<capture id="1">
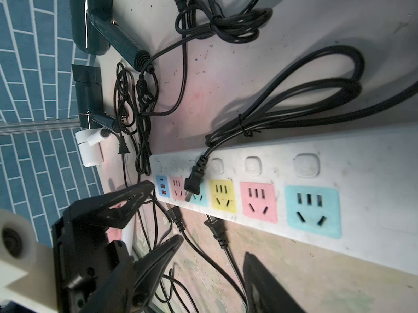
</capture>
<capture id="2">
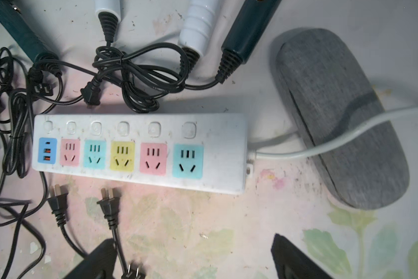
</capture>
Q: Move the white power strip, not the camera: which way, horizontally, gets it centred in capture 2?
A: right
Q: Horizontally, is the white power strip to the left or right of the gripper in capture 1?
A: right
